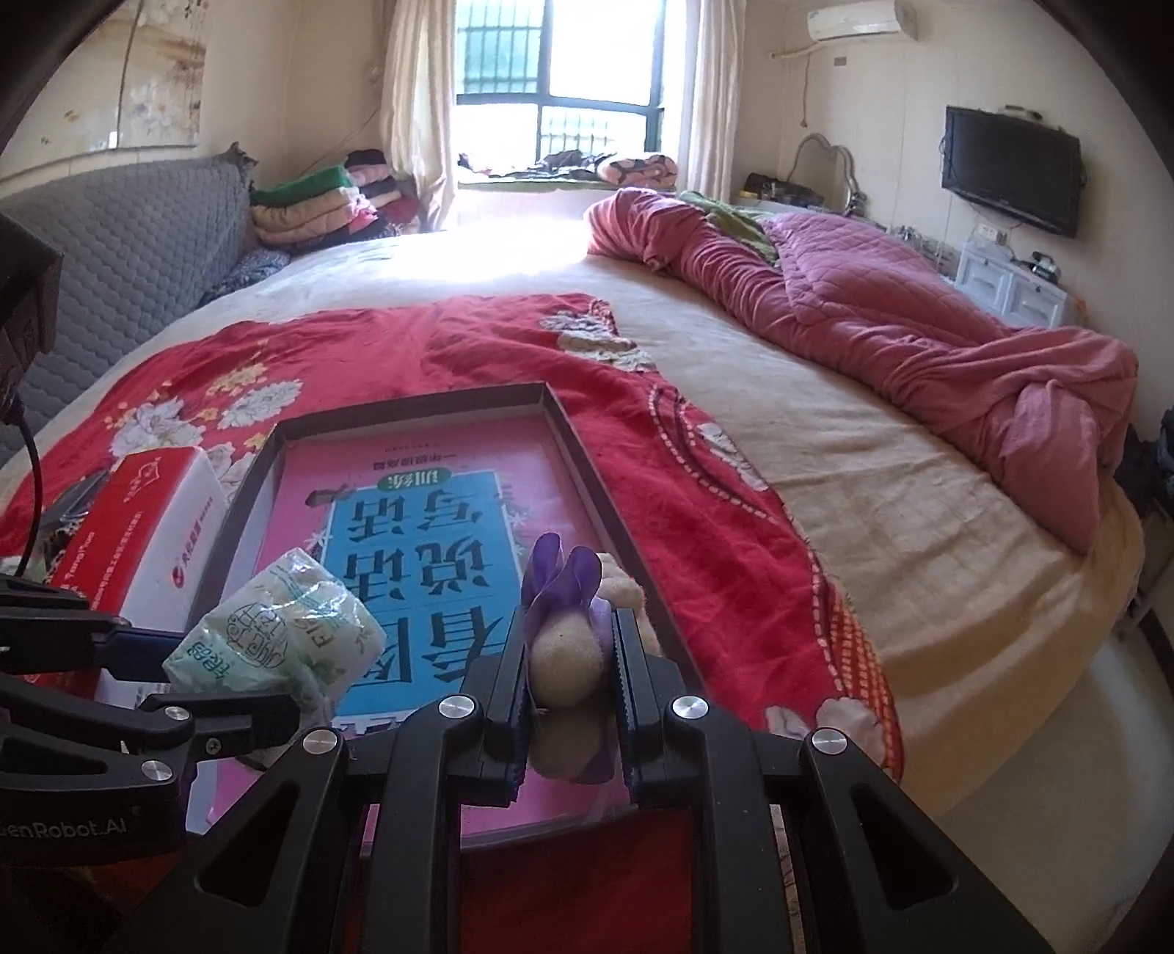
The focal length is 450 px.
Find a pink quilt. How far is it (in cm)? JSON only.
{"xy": [918, 331], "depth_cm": 46.4}
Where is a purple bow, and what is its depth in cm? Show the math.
Location: (563, 585)
Opposite edges: (521, 595), (596, 595)
Size in the image = 596 − 521 = 75 px
Actual size ≈ 1.9 cm
Distance = focal length × actual size ÷ size in the image = 450 × 1.9 ÷ 75 = 11.4 cm
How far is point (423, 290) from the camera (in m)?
0.737
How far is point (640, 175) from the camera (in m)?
2.391
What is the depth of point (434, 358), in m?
0.456
